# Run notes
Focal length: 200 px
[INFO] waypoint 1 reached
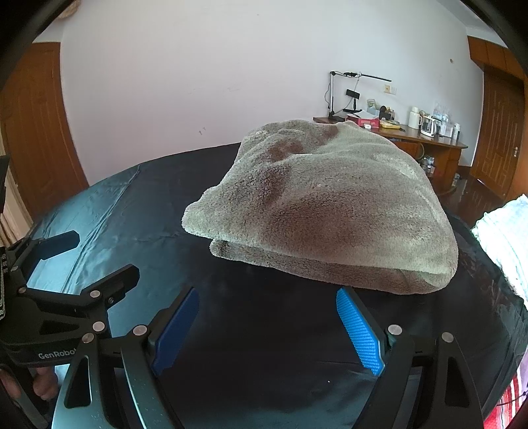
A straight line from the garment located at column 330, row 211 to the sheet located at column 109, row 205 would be 43.3cm long.
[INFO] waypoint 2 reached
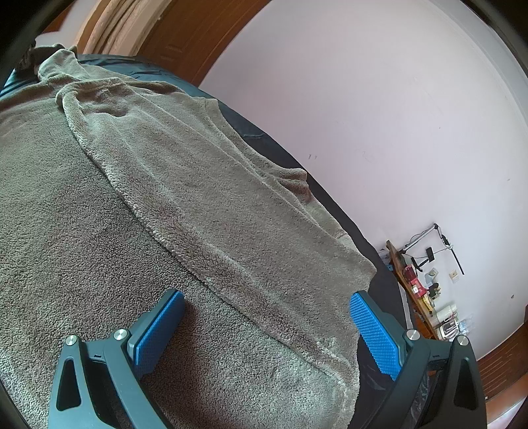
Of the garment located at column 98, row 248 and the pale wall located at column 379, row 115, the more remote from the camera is the pale wall.
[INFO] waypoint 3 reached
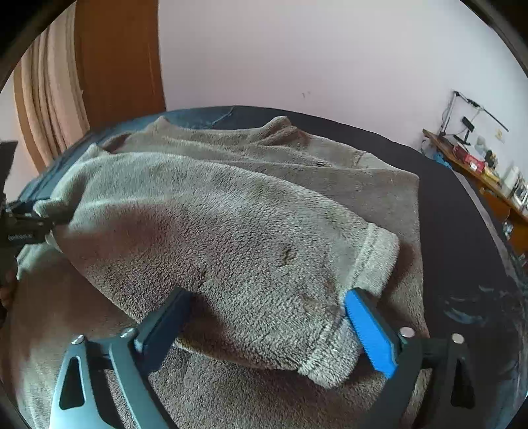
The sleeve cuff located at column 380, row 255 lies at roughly 11.1cm from the camera.
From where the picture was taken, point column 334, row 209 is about 13.7cm away.
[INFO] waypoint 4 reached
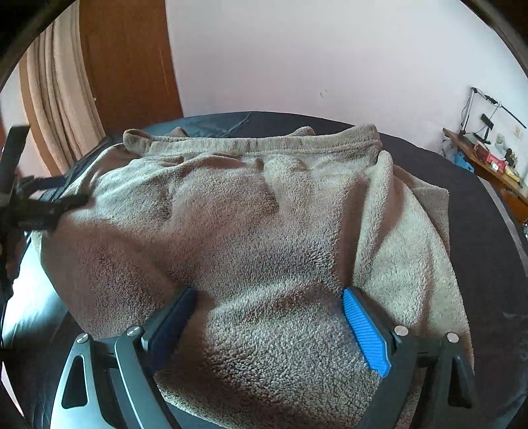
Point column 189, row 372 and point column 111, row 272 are 7.8cm apart.
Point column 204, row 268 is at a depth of 12.0cm.
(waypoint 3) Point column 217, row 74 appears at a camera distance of 120.0cm.
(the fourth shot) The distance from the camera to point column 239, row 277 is 11.3cm.
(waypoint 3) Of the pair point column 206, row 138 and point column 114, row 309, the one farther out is point column 206, row 138.
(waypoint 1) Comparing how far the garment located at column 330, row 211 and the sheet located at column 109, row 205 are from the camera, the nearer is the garment.
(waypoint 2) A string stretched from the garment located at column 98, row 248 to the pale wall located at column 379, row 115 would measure 161.1cm.
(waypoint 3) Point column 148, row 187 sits 16.6cm from the camera.
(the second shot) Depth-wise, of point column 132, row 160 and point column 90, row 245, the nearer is point column 90, row 245.
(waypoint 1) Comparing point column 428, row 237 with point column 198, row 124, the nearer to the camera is point column 428, row 237.
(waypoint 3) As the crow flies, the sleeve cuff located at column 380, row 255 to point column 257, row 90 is 156.1cm.
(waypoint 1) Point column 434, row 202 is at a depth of 13.6cm.
